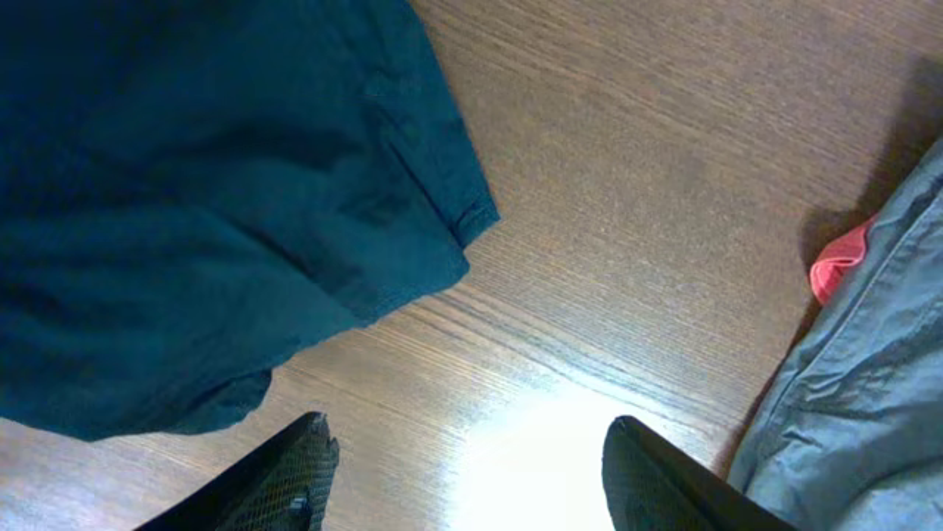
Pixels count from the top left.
For the next grasp on the red garment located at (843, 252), shift left or shift right?
=> Right
How far is the red garment from where the picture was taken, in metres?
=> Approx. 0.294 m
